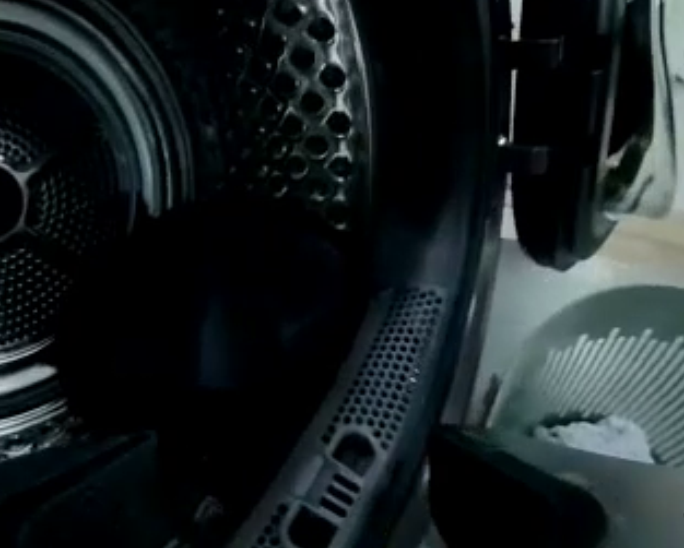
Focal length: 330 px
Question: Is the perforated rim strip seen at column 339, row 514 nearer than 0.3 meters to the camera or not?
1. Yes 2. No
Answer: 1

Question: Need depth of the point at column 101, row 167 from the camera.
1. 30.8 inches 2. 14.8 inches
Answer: 2

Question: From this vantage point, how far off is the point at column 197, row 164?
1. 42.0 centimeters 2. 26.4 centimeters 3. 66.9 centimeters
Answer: 1

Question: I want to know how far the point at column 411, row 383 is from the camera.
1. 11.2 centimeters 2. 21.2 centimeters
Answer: 2

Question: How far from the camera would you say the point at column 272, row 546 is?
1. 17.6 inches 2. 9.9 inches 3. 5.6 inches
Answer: 3

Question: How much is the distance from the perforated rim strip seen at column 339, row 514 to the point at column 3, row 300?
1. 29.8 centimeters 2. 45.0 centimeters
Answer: 2

